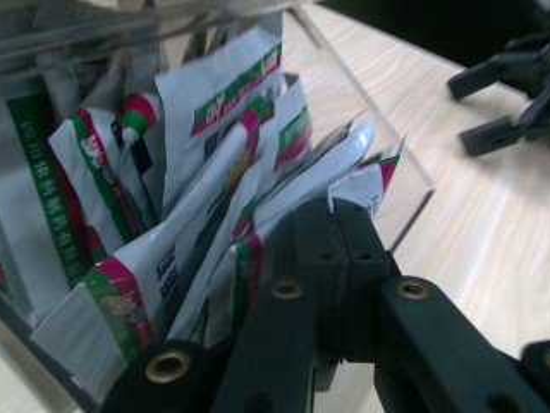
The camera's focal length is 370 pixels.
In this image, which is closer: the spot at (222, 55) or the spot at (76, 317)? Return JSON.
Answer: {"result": "spot at (76, 317)"}
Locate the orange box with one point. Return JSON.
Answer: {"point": null}
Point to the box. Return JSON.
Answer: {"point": [385, 128]}
